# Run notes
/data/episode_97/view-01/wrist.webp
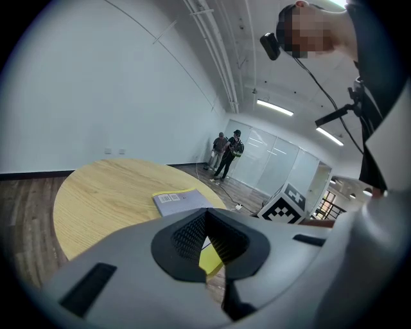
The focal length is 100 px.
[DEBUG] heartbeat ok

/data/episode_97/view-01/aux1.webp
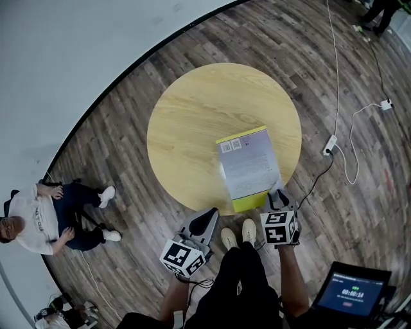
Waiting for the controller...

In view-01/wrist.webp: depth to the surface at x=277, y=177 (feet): 11
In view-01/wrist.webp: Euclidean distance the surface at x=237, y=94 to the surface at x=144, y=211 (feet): 15
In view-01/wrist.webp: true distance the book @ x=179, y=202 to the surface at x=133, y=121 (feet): 5
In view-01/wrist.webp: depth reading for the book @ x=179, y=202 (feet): 1
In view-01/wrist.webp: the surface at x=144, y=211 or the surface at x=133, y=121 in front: surface at x=144, y=211
